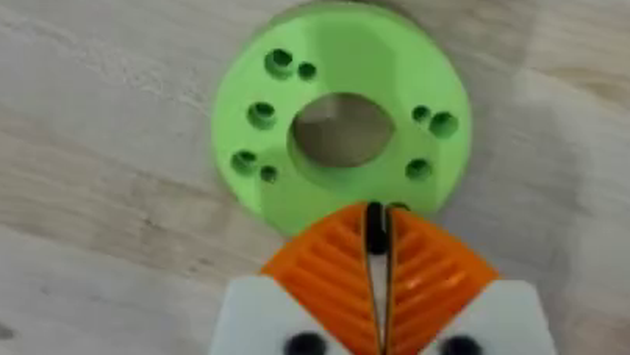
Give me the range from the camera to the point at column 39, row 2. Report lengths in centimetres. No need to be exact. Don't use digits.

twenty centimetres

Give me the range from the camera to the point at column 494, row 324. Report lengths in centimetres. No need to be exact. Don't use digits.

fourteen centimetres

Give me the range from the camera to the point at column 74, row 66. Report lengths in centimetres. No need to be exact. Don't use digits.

twenty-one centimetres

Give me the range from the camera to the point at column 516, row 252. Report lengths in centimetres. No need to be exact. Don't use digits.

twenty-four centimetres

